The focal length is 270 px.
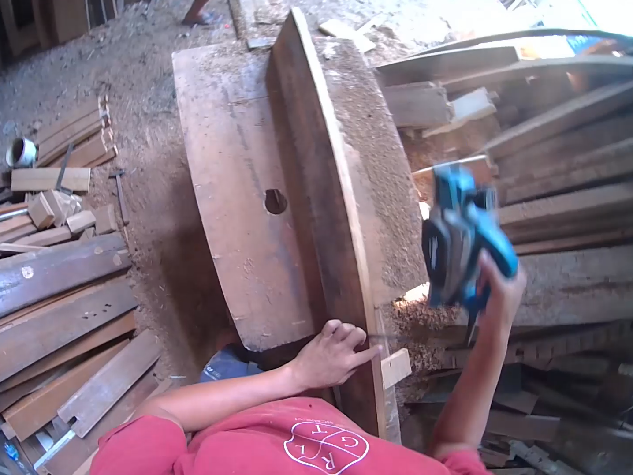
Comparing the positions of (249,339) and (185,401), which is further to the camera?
(249,339)

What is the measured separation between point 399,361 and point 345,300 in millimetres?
343

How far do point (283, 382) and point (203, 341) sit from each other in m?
0.943

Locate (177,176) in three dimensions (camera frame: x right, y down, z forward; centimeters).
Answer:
(-69.0, -31.3, 121.5)

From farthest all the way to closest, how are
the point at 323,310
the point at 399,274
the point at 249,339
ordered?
1. the point at 399,274
2. the point at 323,310
3. the point at 249,339

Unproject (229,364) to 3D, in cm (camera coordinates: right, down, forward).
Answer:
(-22.0, 32.2, 61.3)

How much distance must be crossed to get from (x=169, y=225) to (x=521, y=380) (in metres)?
2.017

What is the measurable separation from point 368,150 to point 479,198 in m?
0.465

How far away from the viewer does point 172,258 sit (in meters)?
1.186

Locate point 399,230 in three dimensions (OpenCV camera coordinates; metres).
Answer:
(0.248, -0.021, 0.784)

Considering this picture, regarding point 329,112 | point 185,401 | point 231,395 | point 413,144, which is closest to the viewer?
point 185,401

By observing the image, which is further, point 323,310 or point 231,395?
point 323,310

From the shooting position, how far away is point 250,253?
63.6 cm

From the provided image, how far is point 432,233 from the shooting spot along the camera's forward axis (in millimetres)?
406

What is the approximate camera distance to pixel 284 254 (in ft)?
2.187

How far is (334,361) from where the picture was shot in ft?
1.398

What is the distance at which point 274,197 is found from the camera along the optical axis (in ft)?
2.188

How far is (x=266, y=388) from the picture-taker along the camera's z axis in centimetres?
40.5

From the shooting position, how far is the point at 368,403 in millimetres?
539

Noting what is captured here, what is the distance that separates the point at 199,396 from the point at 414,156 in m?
1.331

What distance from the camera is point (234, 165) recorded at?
0.638m

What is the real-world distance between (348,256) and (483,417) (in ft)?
1.360

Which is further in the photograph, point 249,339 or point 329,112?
point 249,339
